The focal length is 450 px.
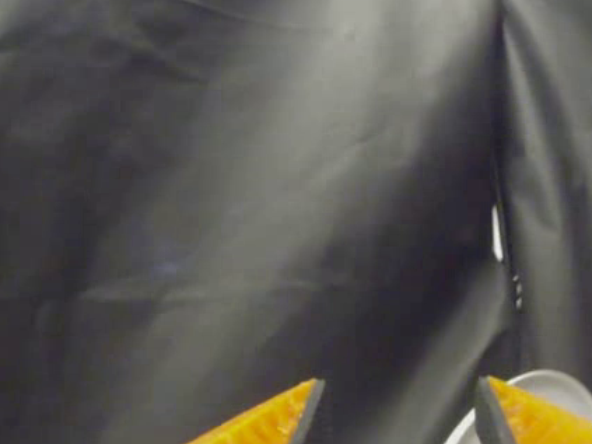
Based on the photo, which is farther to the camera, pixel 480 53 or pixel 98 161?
pixel 480 53

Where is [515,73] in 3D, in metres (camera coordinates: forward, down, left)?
(0.648, -0.284, -0.357)

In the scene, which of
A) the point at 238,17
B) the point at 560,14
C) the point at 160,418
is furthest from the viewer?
the point at 560,14

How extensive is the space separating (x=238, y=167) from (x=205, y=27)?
0.699 ft

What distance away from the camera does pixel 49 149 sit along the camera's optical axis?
15.14 inches

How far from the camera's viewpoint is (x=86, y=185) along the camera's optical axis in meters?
0.397

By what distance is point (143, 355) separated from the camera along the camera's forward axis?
1.237 feet

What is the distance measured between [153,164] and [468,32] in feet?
1.798

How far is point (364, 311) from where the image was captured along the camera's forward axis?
44.6cm

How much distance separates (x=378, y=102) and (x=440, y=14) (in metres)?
0.279

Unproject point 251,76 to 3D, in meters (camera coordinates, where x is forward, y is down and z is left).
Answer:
(0.503, -0.191, 0.059)

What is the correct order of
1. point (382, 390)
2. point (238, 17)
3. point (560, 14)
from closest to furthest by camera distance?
point (382, 390)
point (238, 17)
point (560, 14)

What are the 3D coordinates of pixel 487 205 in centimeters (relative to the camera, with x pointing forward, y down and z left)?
(57.3, -2.4, -25.8)

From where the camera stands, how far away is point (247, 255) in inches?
16.87

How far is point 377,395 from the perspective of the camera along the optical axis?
425 mm

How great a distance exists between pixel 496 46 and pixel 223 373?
2.293 feet

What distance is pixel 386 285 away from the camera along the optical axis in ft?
1.528

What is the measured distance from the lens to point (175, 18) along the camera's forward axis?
1.579ft

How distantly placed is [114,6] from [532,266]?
0.656m

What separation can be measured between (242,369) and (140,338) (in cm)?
9.7

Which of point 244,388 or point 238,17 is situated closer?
point 244,388

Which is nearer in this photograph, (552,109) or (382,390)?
(382,390)

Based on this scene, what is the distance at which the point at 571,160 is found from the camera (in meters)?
0.560
